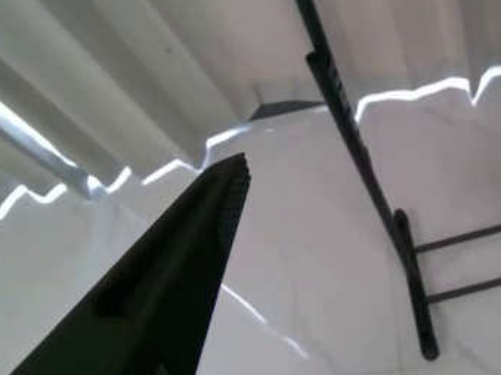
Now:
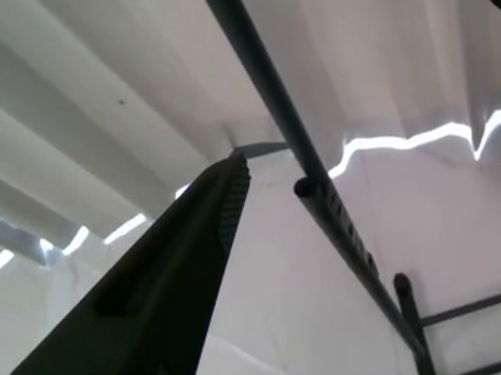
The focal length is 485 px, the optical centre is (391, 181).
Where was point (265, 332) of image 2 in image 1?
[279, 256]
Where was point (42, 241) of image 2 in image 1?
[90, 177]
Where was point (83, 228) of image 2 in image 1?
[127, 168]
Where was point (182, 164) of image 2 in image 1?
[215, 114]
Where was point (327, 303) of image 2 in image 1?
[335, 234]
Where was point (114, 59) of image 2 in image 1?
[165, 13]
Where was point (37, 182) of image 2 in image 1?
[93, 118]
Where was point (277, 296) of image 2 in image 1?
[291, 227]
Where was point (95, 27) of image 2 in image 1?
out of view
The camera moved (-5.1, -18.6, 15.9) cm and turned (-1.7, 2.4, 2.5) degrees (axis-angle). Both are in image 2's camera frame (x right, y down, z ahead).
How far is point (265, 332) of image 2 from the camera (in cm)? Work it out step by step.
In image 1: (279, 256)
Lens distortion: small
With the camera's turn undone = (279, 256) rotated by (1.7, -2.4, -2.5) degrees = (261, 247)
Disparity in y = 247 - 332 = -85 px
Pixels from centre = 247 - 181 = 66 px
Depth = (focal length × move down - pixels from centre × move ahead) / disparity = (485 × (-18.6) - 66 × 15.9) / (-85) = (-9021 - 1049.4) / (-85) = -10070.4 / (-85) = 118.5 cm
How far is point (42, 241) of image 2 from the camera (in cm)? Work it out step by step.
In image 1: (90, 177)
Lens distortion: too large to triangulate
Depth by eye ≈ 138.2 cm
